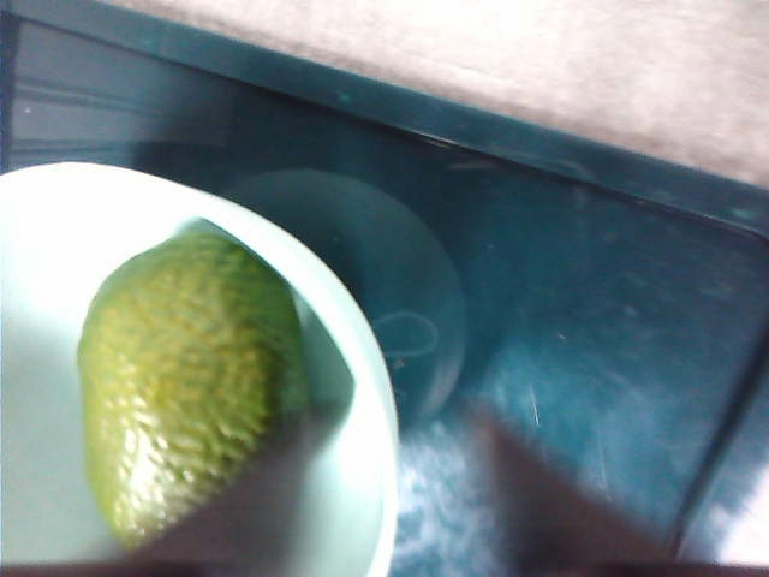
The distance from the fingertips to the dark green avocado is 5 cm.
